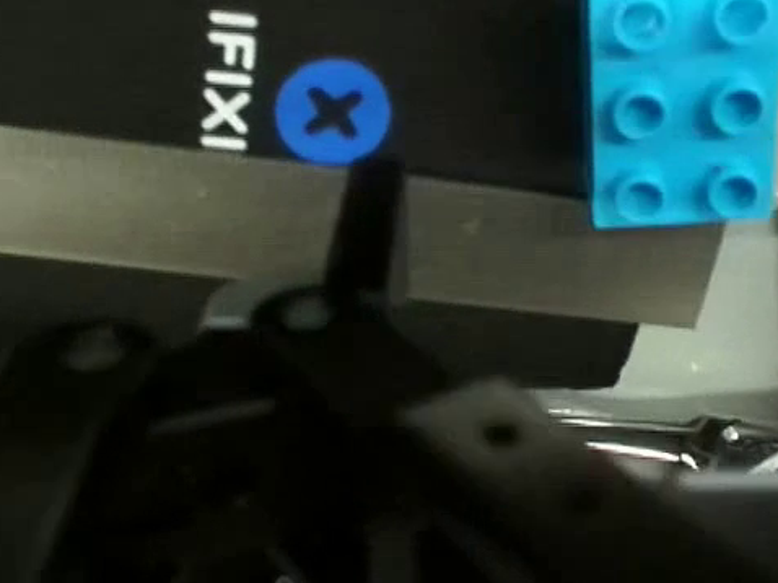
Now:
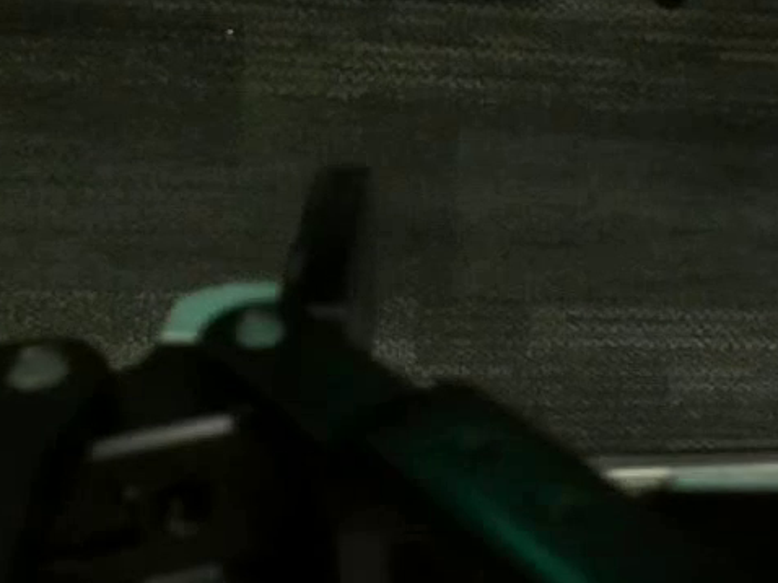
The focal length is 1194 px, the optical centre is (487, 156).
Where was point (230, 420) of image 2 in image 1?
on the gripper
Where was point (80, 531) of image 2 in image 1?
on the gripper
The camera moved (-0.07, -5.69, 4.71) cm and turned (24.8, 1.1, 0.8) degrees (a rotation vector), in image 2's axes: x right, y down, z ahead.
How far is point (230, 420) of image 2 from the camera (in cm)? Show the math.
Match in image 1: it moves with the camera, so can't triangulate
Depth by eye ≈ 10.8 cm
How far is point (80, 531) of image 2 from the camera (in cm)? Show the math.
Match in image 1: it moves with the camera, so can't triangulate
Depth by eye ≈ 9.8 cm
